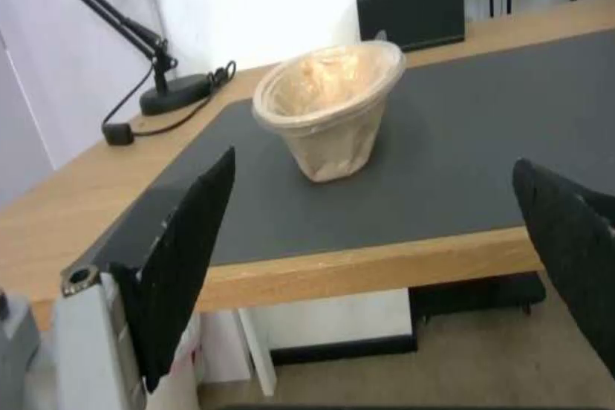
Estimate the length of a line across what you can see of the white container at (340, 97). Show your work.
True span: about 13.7 cm
Opposite edges: (287, 144), (398, 47)
Span in pixels = sqrt((398 - 287)^2 + (144 - 47)^2) = 147 px
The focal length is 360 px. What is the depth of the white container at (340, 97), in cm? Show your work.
Depth = focal length * true span / span in pixels = 360 * 13.7 / 147 = 33.6 cm
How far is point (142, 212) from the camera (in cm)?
9.3
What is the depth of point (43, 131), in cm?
98.7
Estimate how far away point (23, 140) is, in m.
0.95
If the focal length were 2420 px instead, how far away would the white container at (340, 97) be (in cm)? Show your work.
Depth = focal length * true span / span in pixels = 2420 * 13.7 / 147 = 225.5 cm
